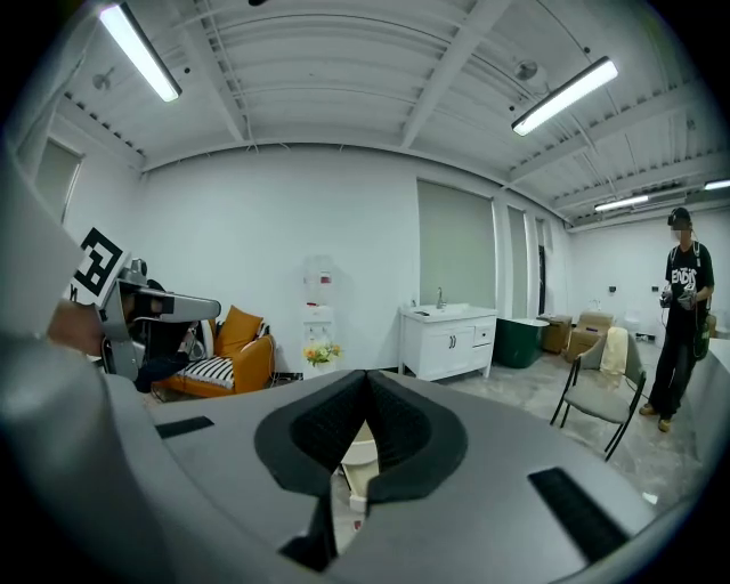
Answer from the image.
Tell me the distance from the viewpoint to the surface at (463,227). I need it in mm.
2295 millimetres
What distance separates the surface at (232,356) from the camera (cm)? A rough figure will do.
128 centimetres
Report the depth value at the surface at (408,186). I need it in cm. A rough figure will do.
197 centimetres
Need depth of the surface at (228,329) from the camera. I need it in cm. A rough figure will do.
144 centimetres
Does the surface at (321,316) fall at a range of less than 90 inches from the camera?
yes
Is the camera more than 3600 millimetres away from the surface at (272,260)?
no
